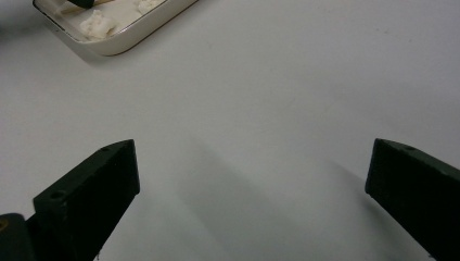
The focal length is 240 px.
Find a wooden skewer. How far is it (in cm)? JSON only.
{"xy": [66, 11], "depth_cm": 23.9}
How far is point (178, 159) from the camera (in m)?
0.13
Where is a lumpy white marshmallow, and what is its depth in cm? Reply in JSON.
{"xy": [97, 26], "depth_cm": 19.4}
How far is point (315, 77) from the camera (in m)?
0.14
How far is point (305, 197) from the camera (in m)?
0.10
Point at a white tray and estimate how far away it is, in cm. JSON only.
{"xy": [138, 25], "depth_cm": 17.6}
